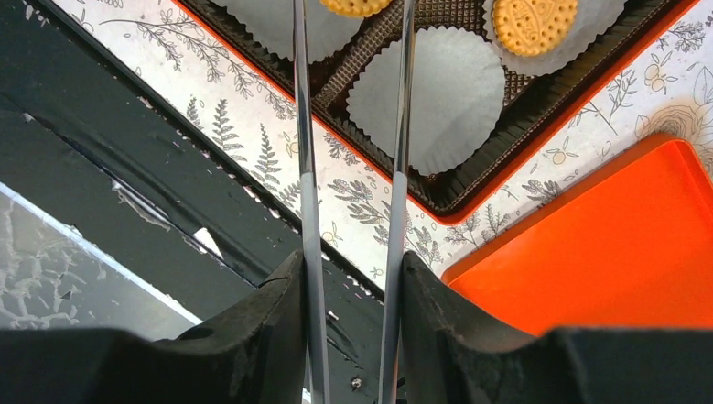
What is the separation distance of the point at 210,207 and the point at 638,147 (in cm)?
31.1

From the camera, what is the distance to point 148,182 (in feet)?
0.932

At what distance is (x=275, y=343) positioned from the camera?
79mm

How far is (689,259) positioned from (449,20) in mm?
280

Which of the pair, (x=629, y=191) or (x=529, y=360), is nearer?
(x=529, y=360)

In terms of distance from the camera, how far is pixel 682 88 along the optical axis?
0.265 m

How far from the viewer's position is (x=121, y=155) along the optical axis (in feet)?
0.907

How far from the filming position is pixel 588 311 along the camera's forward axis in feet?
1.107

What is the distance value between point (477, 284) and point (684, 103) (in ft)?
0.631

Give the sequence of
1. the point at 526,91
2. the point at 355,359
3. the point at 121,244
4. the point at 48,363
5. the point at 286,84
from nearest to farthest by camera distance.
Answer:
1. the point at 48,363
2. the point at 286,84
3. the point at 526,91
4. the point at 121,244
5. the point at 355,359

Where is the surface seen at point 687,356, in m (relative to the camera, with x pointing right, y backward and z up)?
(0.027, -0.031, -0.013)

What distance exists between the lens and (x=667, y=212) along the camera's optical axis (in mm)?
300

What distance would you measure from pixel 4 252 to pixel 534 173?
0.407 metres

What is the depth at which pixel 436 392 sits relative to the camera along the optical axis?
0.075 meters

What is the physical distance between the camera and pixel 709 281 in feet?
1.076

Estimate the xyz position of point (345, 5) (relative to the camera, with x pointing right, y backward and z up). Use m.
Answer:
(-0.006, -0.222, 0.109)

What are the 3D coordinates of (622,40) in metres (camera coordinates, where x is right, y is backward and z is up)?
(0.144, -0.212, 0.087)

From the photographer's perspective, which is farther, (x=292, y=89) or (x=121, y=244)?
(x=121, y=244)

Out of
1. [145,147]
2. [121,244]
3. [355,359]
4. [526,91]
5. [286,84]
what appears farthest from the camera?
[355,359]

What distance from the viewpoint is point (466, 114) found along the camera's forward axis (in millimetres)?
259

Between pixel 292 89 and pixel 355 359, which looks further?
pixel 355 359

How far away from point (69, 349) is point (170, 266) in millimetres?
306

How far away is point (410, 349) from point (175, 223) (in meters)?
0.243
